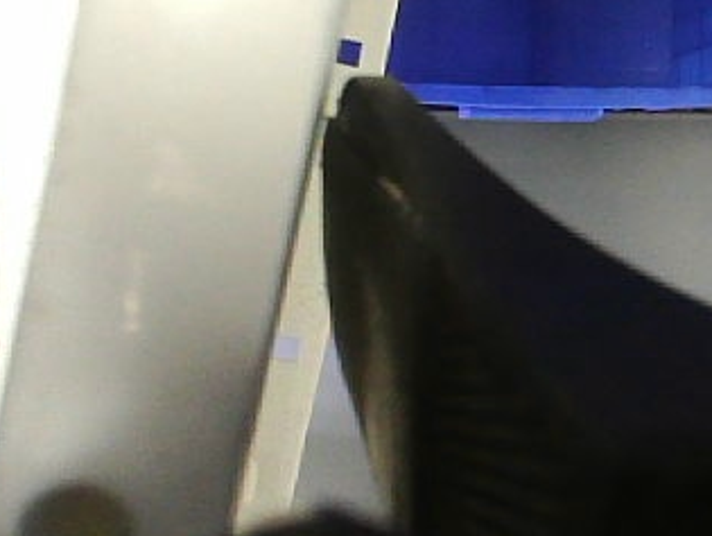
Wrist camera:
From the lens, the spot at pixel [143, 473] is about 3.6 inches away.
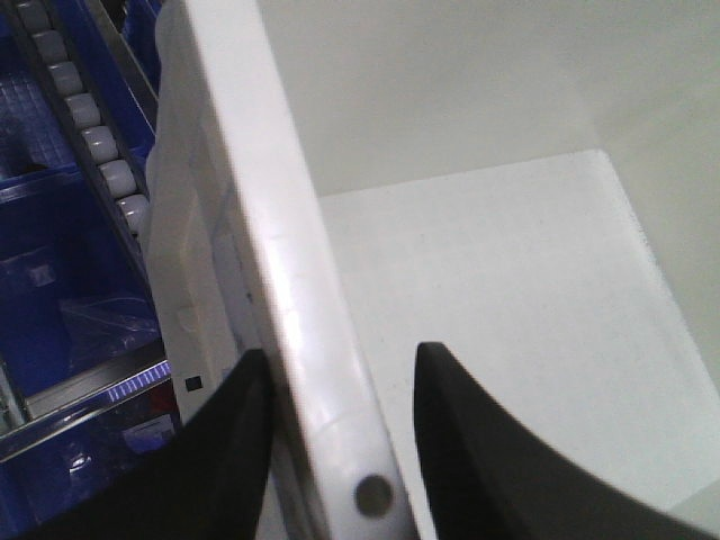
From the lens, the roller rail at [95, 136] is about 19.2 inches away.
